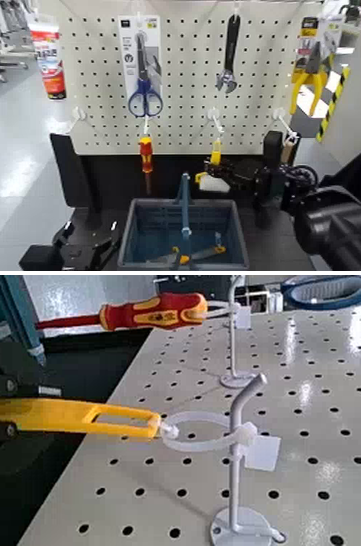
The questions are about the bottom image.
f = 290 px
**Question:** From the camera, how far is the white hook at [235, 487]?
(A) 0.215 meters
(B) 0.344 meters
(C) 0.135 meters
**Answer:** C

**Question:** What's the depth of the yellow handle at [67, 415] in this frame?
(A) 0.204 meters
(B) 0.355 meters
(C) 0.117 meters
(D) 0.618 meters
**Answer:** C

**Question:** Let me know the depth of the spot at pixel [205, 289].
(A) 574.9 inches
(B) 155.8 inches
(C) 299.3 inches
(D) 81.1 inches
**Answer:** B

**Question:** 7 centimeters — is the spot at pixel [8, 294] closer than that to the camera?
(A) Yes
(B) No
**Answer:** B

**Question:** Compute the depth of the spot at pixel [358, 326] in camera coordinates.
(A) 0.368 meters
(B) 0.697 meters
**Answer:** A

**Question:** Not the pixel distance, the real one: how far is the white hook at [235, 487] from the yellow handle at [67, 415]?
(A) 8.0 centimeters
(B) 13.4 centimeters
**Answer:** A

